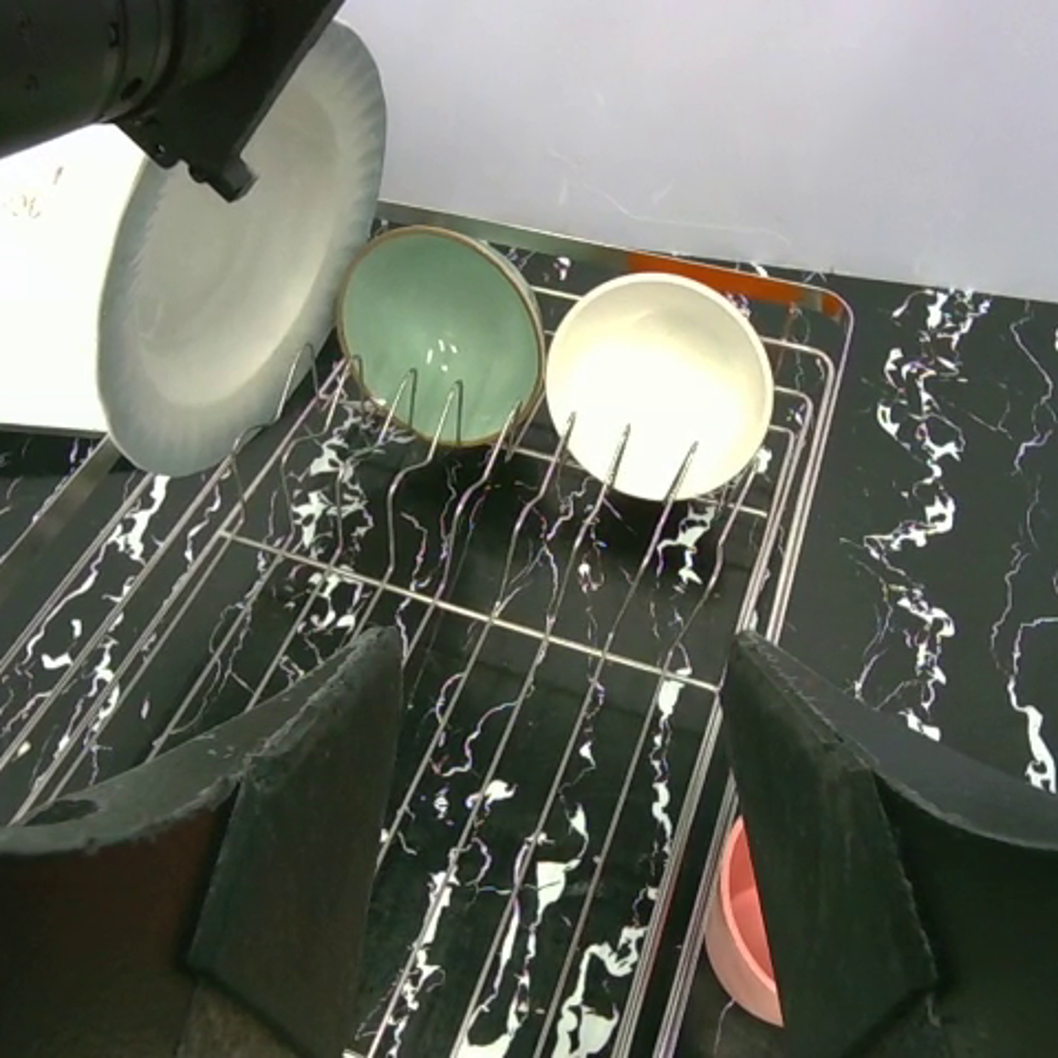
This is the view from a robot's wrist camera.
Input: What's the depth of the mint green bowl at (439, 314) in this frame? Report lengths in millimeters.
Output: Approximately 476 millimeters
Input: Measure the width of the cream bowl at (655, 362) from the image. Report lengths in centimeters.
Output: Approximately 11.3 centimeters
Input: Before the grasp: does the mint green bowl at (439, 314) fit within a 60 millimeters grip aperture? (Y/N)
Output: N
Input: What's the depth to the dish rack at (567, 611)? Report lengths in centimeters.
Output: Approximately 46.3 centimeters
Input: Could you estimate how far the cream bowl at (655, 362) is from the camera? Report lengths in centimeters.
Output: Approximately 44.6 centimeters
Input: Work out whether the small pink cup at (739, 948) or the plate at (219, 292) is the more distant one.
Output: The plate
